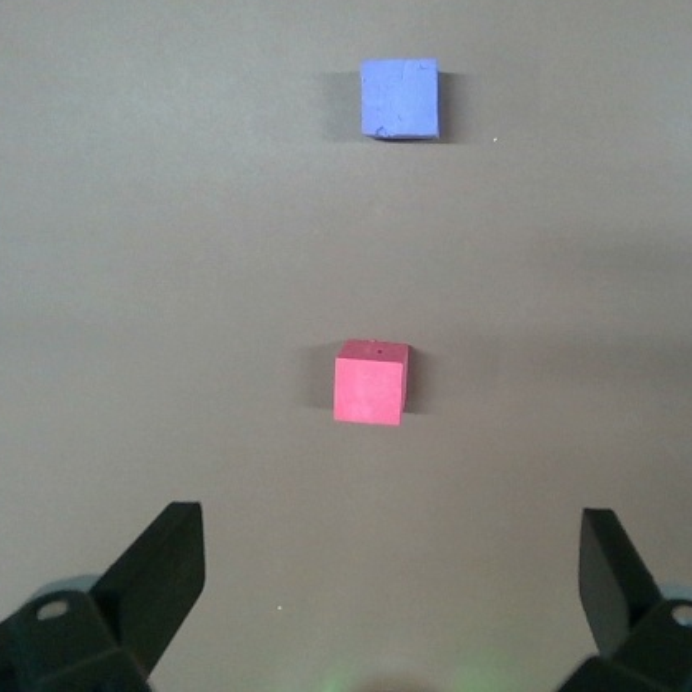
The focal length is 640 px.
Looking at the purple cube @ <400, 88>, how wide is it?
6.1 centimetres
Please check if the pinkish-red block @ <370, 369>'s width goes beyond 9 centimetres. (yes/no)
no
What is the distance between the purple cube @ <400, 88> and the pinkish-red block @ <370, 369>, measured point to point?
23.7 centimetres
